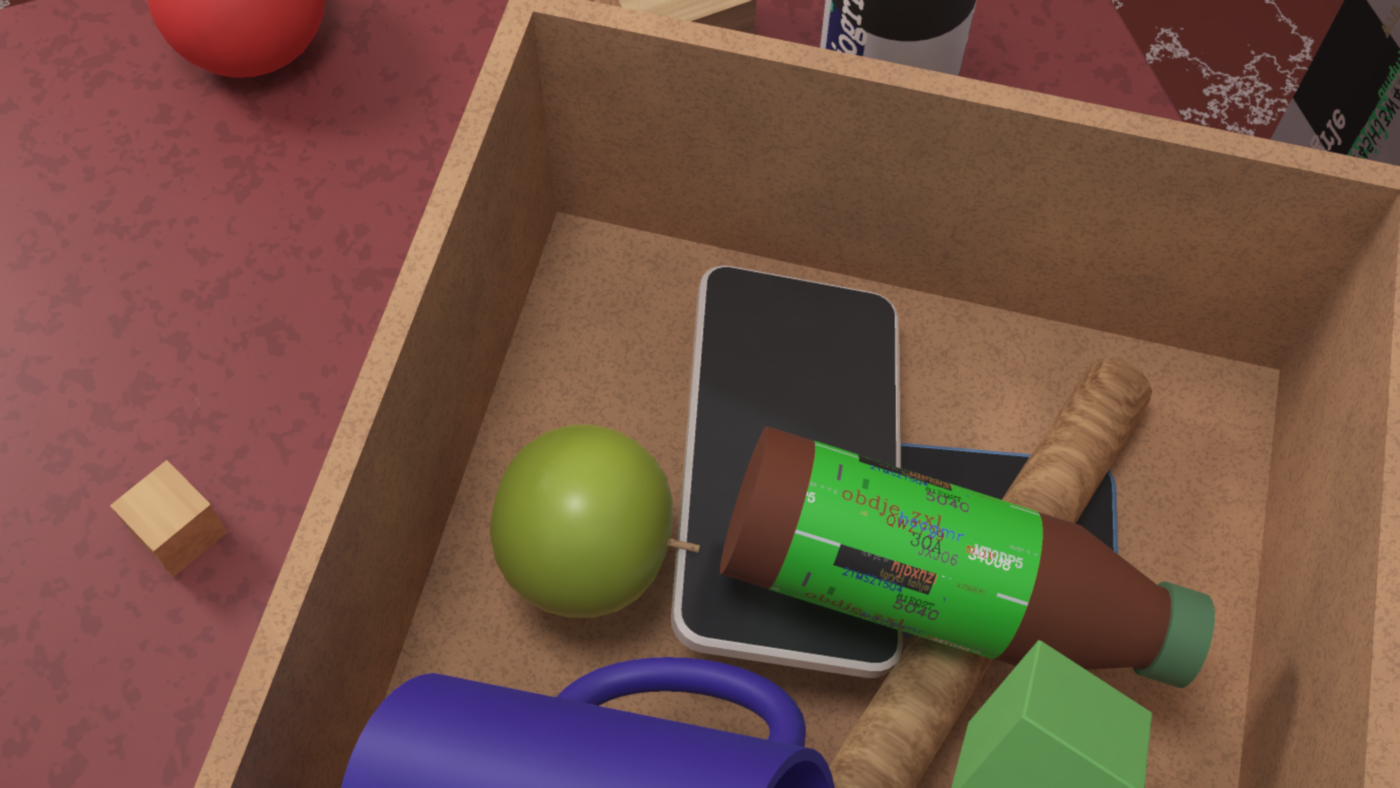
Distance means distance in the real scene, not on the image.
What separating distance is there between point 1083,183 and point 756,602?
177 mm

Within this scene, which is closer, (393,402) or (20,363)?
(393,402)

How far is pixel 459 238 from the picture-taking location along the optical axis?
1.680ft

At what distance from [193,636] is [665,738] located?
0.757 ft

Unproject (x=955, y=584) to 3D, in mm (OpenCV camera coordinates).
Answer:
(74, 55, 473)

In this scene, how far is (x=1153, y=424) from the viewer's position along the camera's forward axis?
1.968ft

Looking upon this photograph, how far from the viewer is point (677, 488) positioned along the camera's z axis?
0.586 meters

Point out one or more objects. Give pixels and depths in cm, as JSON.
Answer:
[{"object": "cube", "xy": [169, 518], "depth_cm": 55.5}, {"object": "bottle", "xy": [953, 564], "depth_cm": 47.3}]

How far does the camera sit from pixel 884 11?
55.5cm

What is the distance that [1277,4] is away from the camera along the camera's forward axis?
5.180ft

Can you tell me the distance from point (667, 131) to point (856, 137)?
69mm

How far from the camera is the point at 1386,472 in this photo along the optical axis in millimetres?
462

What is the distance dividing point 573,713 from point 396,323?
0.134 m

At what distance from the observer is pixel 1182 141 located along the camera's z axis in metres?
0.515

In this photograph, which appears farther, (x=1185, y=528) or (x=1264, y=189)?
(x=1185, y=528)

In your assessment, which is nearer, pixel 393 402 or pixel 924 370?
pixel 393 402

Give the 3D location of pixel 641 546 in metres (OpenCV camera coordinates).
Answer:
(-0.018, 0.047, 0.502)

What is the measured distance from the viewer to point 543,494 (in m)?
0.497
